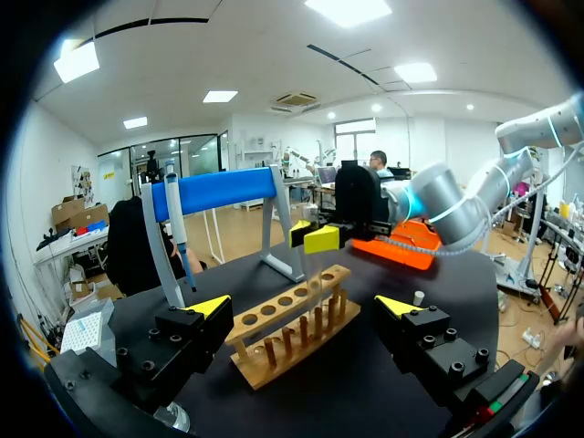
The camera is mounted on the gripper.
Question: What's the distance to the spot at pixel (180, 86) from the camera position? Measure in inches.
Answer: 80.3 inches

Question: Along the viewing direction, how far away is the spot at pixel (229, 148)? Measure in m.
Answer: 4.543 metres

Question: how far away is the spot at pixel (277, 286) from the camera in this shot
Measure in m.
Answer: 0.438 metres

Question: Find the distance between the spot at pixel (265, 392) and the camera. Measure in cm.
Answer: 18.9 centimetres

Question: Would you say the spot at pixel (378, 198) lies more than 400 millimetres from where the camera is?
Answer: no

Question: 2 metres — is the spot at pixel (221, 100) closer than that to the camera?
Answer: no

